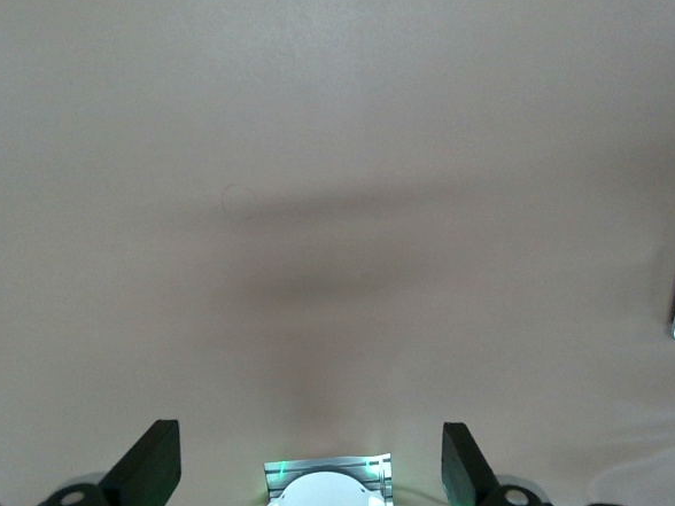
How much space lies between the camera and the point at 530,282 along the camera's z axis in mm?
579

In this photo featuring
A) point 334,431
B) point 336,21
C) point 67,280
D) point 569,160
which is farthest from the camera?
point 334,431

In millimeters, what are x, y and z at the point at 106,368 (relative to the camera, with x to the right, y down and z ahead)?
(-321, 161, 612)

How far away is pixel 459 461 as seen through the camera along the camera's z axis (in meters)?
0.124

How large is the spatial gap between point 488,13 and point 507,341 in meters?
0.407

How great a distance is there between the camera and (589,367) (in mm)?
627

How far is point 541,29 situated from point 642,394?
53.3 centimetres

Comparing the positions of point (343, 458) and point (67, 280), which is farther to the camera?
point (343, 458)

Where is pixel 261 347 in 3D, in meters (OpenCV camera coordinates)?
(-0.104, 0.129, 0.605)

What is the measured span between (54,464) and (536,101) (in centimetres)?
84.1

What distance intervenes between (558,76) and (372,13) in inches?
8.55

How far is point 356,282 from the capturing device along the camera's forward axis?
574 millimetres

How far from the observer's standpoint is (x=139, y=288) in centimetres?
57.2

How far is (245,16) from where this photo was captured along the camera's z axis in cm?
46.8

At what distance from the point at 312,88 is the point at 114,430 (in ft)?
1.838

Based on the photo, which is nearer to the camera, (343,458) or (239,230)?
(239,230)

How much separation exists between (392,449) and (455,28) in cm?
57.6

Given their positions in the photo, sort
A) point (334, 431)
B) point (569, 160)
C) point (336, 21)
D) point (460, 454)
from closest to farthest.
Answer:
1. point (460, 454)
2. point (336, 21)
3. point (569, 160)
4. point (334, 431)

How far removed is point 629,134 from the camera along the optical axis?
1.693 ft

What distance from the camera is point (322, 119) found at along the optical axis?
1.657 ft

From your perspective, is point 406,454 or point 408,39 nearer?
point 408,39

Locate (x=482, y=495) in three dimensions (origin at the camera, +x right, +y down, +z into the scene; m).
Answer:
(0.037, 0.062, 0.111)

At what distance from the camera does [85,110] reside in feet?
1.631
